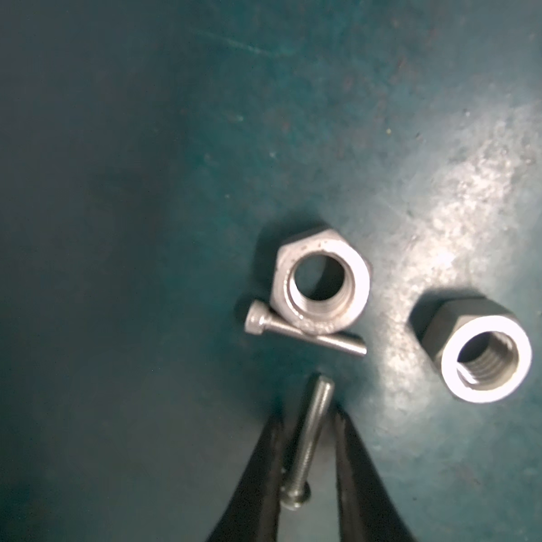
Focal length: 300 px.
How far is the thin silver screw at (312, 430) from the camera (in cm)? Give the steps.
Real size ~ 4.3 cm
Edges: (289, 509), (329, 378)
Size in the image = sqrt((329 - 289)**2 + (509 - 378)**2) = 137 px
Depth = focal length * real size / size in the image = 300 * 4.3 / 137 = 9.4 cm
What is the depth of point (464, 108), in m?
0.076
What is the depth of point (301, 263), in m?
0.082
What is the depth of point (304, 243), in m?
0.074
